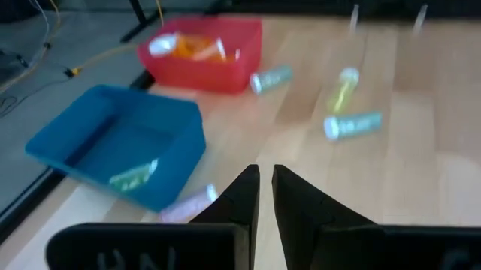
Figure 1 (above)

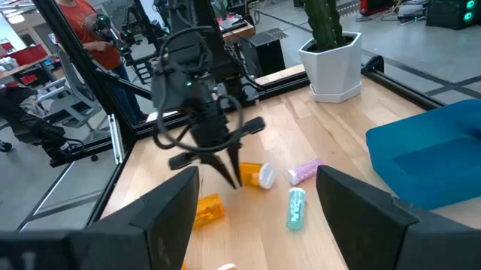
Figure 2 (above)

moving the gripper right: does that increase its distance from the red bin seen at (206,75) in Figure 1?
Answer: Yes
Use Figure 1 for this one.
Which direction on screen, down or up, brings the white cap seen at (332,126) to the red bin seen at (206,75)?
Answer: Up
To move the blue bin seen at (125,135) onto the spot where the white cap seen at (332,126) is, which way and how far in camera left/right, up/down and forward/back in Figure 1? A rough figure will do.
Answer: Right 278 millimeters, up 9 millimeters, back 74 millimeters
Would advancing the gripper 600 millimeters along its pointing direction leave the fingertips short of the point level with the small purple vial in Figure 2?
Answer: No
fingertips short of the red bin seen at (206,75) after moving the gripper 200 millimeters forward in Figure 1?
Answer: Yes
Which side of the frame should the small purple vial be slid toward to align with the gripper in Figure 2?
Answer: Left
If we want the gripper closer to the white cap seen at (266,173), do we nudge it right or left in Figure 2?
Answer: Right
